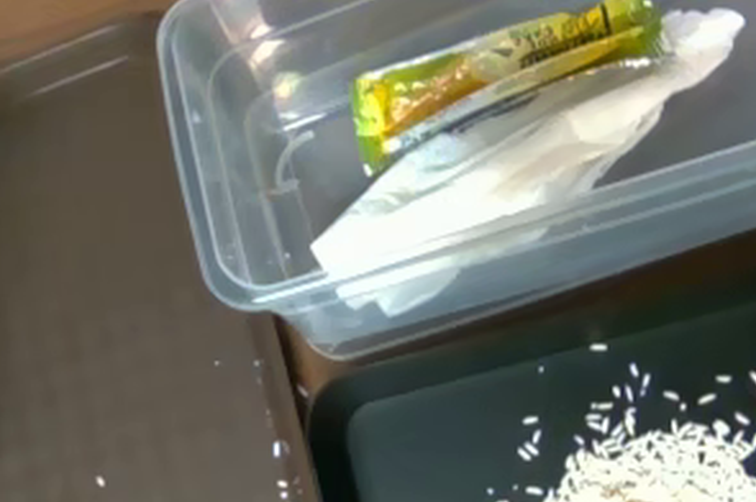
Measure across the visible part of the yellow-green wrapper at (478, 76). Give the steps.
Physical span: about 13.3 cm
Endpoints: (357, 129), (651, 2)
Span in the image = sqrt((651 - 357)^2 + (129 - 2)^2) = 320 px
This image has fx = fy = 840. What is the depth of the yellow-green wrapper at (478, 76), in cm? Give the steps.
Distance from the camera = focal length * physical span / span in the image = 840 * 13.3 / 320 = 34.9 cm
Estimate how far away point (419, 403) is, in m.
0.373
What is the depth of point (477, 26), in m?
0.388
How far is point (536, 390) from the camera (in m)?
0.362
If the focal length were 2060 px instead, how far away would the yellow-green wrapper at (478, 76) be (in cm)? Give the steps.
Distance from the camera = focal length * physical span / span in the image = 2060 * 13.3 / 320 = 85.6 cm
